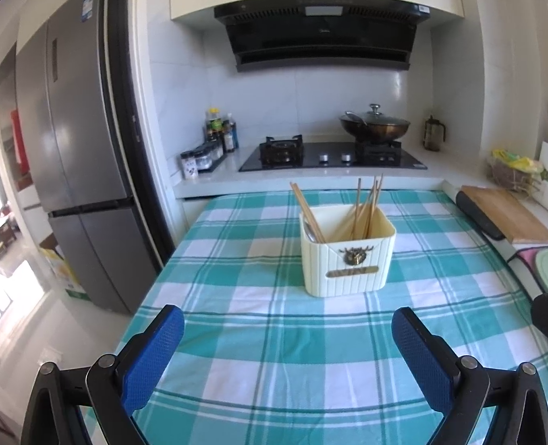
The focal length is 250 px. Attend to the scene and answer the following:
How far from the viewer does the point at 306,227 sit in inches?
18.03

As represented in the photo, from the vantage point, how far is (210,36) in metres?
1.05

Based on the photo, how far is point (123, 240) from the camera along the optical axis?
1.00 metres

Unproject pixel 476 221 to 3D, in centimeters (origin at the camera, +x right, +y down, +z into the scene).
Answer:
(56.4, -1.2, 52.8)

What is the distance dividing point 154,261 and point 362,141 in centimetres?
105.8

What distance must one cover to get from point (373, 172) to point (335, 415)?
759 mm

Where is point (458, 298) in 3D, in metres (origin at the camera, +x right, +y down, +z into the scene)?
(0.360, 0.143, 0.372)

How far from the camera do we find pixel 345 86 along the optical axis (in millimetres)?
1130

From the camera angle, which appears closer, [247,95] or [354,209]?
[354,209]

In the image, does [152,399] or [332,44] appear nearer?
[152,399]

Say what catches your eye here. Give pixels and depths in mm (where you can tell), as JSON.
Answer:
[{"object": "fridge", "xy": [83, 164], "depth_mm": 826}, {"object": "teal checked tablecloth", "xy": [288, 353], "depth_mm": 344}, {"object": "cream ribbed utensil holder", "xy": [346, 258], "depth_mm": 389}, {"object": "metal spoon", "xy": [310, 229]}]

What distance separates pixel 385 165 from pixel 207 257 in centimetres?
71.7

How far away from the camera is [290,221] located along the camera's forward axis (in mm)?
690

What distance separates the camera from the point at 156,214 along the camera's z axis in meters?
0.89

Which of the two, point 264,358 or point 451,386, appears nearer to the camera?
point 451,386

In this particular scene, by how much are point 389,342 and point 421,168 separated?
754mm

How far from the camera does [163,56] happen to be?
73.9 centimetres

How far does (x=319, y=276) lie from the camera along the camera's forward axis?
412 mm
